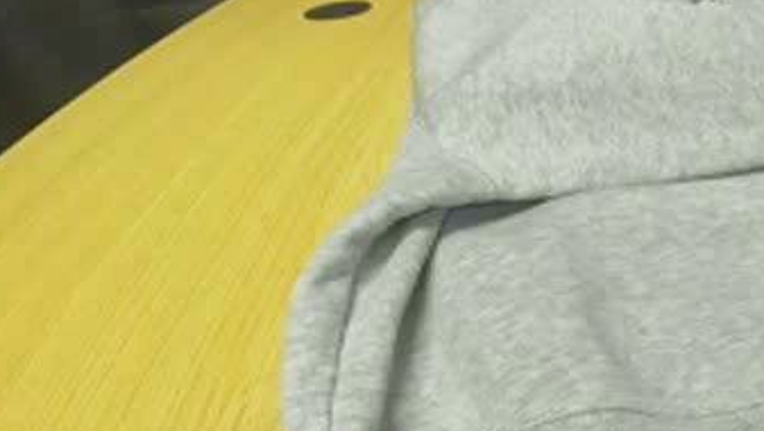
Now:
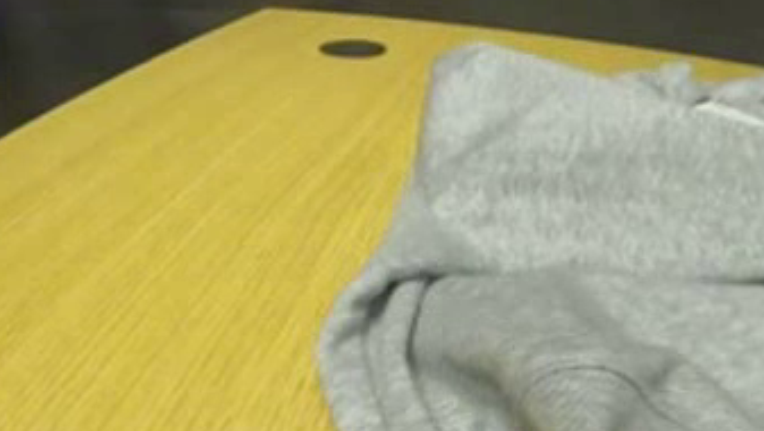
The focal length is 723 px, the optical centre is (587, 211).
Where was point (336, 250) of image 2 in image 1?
[340, 199]
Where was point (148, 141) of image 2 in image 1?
[142, 133]
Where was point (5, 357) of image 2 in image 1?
[25, 361]
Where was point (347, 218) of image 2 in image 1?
[348, 171]
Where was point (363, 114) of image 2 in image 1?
[355, 67]
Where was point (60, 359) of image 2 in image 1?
[78, 353]
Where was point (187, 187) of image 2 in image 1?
[184, 168]
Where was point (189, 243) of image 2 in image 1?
[193, 221]
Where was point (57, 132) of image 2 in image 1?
[52, 142]
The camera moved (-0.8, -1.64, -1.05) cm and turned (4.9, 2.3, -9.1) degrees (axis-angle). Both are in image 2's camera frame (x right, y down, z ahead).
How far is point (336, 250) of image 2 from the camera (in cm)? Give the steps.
In image 1: (340, 199)
Lens distortion: too large to triangulate
Depth ≈ 31.3 cm
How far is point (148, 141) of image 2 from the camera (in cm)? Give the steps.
In image 1: (142, 133)
Lens distortion: too large to triangulate
Depth ≈ 38.7 cm
